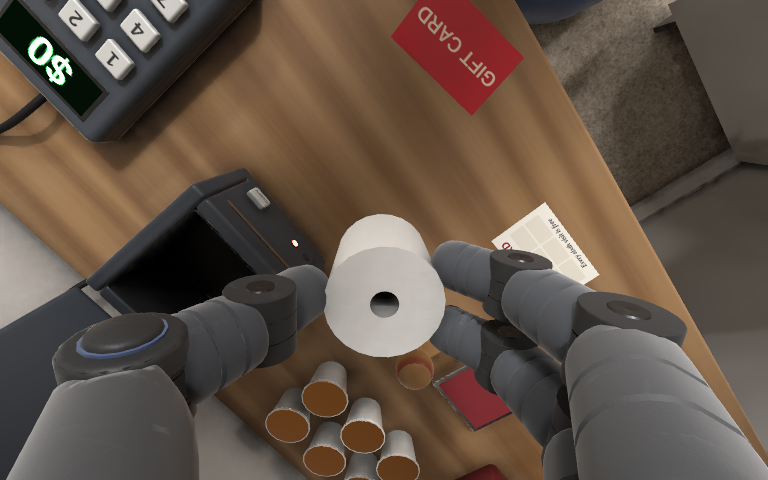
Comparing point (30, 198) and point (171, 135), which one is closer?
point (171, 135)

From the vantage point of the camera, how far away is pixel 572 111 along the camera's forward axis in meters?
0.27

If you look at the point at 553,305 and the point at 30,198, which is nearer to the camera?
the point at 553,305

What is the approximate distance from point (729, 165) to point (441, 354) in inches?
48.68

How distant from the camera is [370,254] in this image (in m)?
0.14

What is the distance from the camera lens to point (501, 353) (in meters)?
0.13

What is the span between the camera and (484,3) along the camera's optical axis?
25.2cm

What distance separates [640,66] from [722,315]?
2.444 ft

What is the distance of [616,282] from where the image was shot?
32.1cm

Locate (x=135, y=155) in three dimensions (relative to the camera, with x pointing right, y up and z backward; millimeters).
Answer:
(-216, 73, -305)

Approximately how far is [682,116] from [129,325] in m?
1.46

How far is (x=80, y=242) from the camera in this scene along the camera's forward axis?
33.7 cm

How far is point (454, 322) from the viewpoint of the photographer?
0.14 metres

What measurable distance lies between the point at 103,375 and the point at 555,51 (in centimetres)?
126.8

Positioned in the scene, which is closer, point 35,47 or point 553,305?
point 553,305

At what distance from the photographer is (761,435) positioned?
1.800ft

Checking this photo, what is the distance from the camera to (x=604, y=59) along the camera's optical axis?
1042 mm

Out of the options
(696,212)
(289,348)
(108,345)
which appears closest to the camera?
(108,345)

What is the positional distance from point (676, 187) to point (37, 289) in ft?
4.91

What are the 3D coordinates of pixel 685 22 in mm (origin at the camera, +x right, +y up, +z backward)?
(774, 558, -900)

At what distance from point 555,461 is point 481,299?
0.181 ft

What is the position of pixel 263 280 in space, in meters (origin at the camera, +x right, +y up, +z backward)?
(-0.043, -0.014, -0.126)

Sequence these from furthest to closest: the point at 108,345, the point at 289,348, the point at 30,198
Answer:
the point at 30,198 > the point at 289,348 > the point at 108,345
